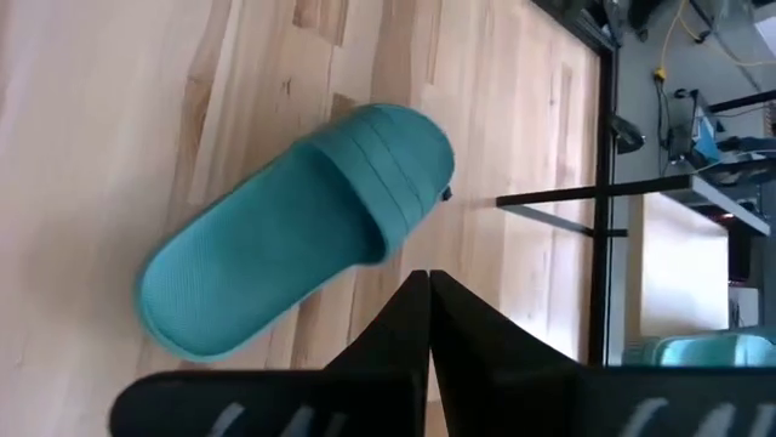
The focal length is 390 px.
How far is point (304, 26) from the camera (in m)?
0.309
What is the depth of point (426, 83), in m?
0.379
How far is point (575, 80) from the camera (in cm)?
54.0
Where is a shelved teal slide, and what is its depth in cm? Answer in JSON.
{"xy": [321, 214], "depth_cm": 29.4}
